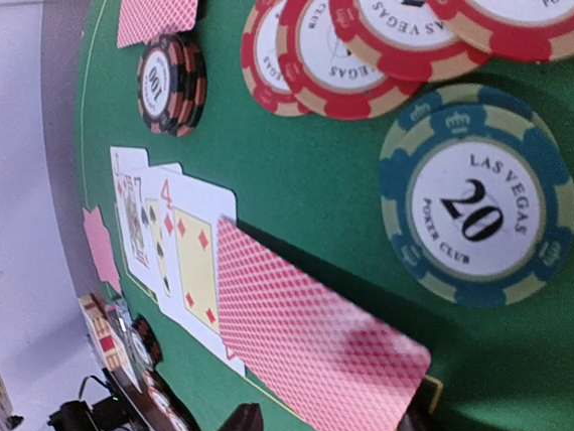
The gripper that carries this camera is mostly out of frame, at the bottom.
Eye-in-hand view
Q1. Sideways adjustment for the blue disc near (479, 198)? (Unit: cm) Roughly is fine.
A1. 3 to the right

